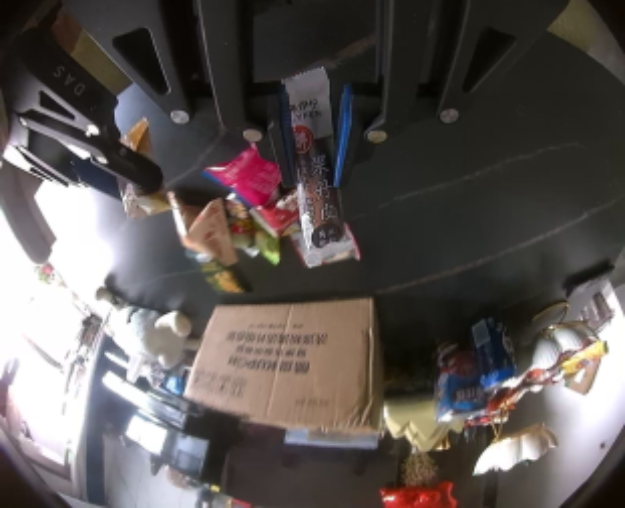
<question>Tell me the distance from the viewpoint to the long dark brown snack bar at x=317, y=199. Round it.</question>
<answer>around 0.12 m</answer>
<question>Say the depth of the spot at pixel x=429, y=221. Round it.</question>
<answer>around 0.20 m</answer>
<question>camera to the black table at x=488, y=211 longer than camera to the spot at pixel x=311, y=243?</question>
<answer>yes</answer>
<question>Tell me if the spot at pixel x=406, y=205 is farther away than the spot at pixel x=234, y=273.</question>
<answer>no</answer>
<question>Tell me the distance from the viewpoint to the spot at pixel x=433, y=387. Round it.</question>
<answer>around 0.32 m</answer>
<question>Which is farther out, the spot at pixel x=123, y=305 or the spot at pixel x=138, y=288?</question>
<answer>the spot at pixel x=123, y=305</answer>
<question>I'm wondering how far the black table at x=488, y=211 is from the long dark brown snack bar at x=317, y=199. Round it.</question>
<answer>around 0.17 m</answer>
